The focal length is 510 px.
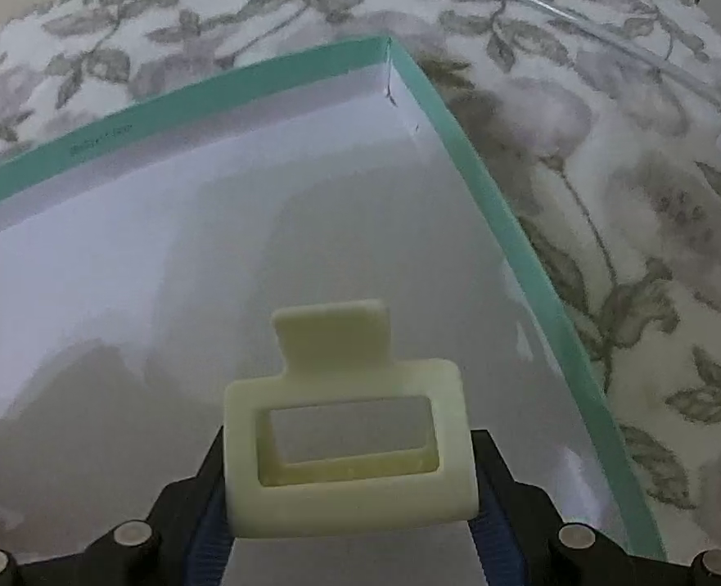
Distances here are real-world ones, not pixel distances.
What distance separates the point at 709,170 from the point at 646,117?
38 millimetres

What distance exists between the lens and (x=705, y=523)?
0.13 m

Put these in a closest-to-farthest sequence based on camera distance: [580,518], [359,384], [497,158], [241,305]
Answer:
[359,384] < [580,518] < [241,305] < [497,158]

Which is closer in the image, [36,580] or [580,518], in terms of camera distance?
[36,580]

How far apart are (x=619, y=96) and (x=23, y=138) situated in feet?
0.92

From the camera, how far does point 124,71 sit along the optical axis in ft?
0.68

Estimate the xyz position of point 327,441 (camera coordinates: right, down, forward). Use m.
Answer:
(-0.009, 0.042, 0.139)

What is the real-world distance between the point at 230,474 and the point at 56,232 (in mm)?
132

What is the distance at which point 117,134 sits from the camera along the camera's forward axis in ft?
0.53

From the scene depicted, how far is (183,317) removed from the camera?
0.506ft

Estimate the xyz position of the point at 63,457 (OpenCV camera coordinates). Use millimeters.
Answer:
(-95, 52, 135)

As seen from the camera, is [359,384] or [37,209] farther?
[37,209]

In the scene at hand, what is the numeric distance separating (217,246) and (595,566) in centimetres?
14.4

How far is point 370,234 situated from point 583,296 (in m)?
0.08

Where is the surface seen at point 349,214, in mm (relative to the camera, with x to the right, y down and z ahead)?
(-4, -27, 169)

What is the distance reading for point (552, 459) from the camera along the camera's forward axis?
13.6cm

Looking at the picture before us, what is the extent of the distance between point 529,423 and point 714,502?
0.08m

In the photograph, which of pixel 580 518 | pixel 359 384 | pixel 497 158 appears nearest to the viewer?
pixel 359 384

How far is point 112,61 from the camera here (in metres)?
0.21

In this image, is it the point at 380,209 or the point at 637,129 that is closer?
the point at 380,209

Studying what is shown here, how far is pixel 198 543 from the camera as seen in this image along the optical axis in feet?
0.24

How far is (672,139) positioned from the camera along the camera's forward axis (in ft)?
0.63

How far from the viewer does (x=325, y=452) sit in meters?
0.14
